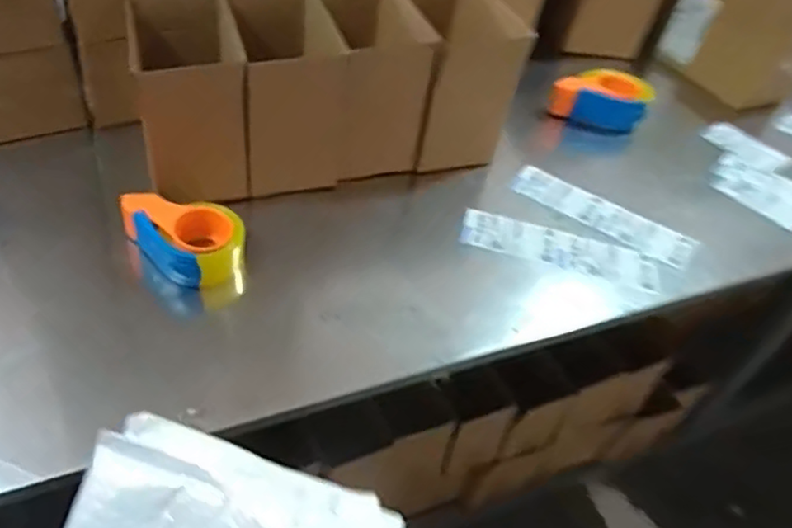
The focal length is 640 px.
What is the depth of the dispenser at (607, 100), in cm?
112.3
